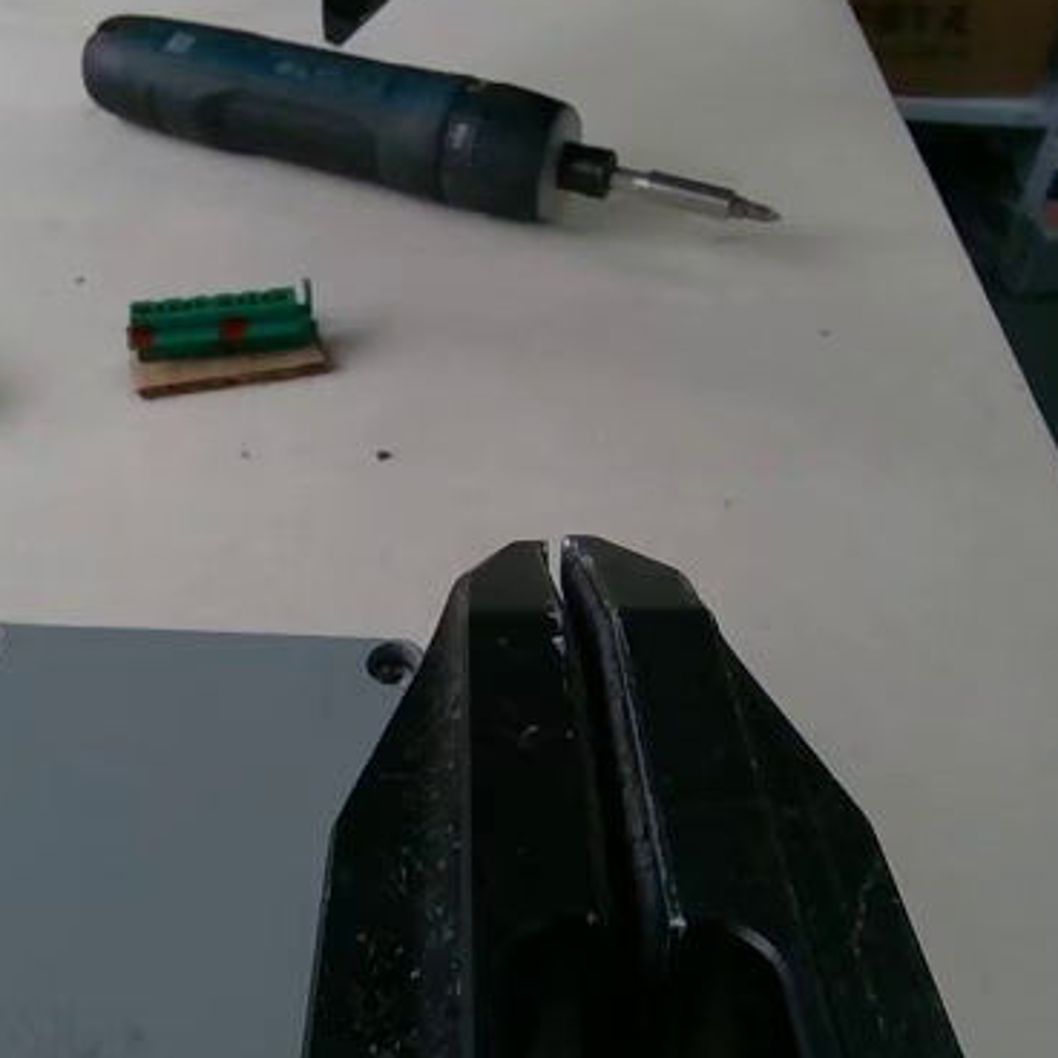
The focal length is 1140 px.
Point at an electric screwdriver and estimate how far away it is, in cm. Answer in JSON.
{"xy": [458, 142], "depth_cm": 33.0}
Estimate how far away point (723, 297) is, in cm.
32.6
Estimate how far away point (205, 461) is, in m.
0.274
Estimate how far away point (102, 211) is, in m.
0.354
